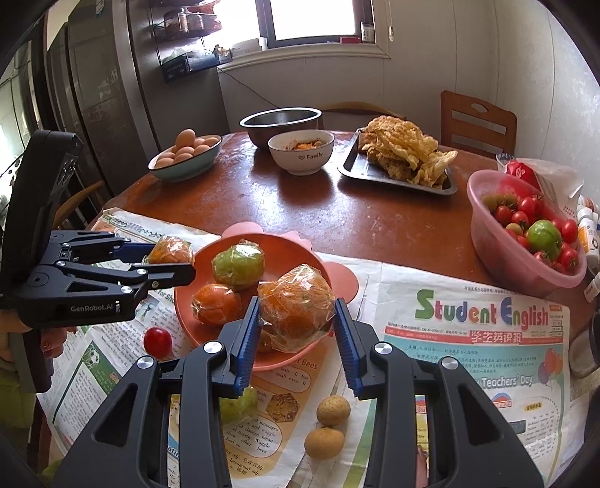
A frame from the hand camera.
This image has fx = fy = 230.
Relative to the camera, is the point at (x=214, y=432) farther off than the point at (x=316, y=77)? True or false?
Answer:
false
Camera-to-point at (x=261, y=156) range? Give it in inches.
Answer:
18.5 in
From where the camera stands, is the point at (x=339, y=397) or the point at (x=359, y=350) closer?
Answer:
the point at (x=359, y=350)
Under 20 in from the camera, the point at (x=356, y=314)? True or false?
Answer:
true
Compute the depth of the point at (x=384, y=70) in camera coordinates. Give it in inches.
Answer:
31.8 in
